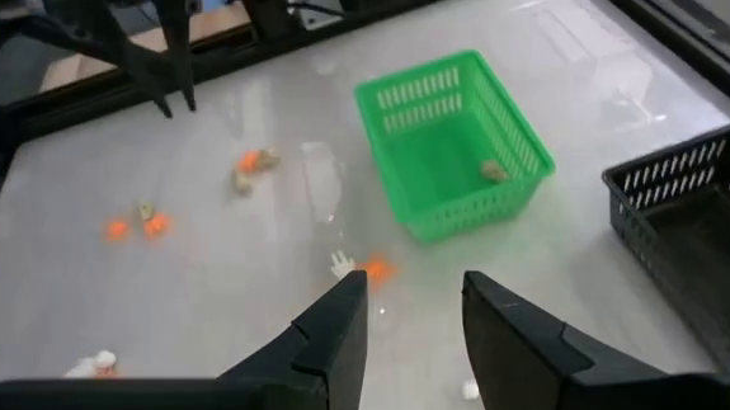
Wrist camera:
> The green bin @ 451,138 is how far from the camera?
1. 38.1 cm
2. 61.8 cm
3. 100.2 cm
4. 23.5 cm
1. 38.1 cm
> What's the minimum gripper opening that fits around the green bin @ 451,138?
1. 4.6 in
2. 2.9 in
1. 4.6 in
